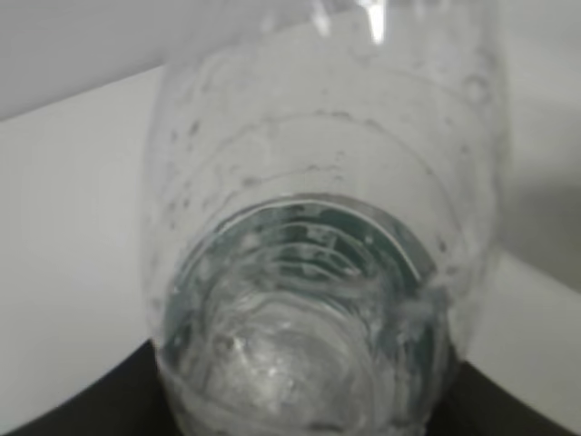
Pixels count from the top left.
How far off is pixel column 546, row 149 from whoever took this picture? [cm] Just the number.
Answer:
26.6
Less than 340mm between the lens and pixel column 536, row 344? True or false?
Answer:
true
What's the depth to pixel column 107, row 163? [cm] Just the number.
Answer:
28.8
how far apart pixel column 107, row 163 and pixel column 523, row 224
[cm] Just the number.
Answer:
24.4
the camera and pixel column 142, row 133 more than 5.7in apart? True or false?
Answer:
true
